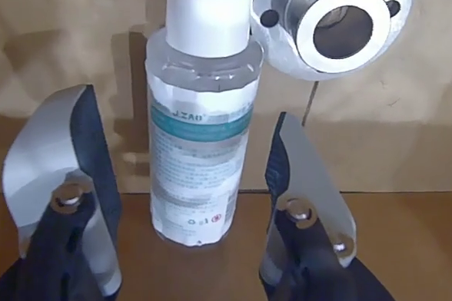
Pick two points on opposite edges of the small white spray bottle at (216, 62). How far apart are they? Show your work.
Real span ≈ 3.7 cm
Endpoints: (147, 50), (259, 70)
Span in pixels = √((259 − 147)² + (70 − 50)²) = 114 px
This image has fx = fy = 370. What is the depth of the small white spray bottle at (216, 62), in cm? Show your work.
Depth = focal length × real span ÷ span in pixels = 370 × 3.7 ÷ 114 = 12.0 cm
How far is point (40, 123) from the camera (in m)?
0.109
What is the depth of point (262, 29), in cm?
13.4
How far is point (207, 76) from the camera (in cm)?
11.2
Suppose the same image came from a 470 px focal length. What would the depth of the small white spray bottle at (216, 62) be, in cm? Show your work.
Depth = focal length × real span ÷ span in pixels = 470 × 3.7 ÷ 114 = 15.3 cm
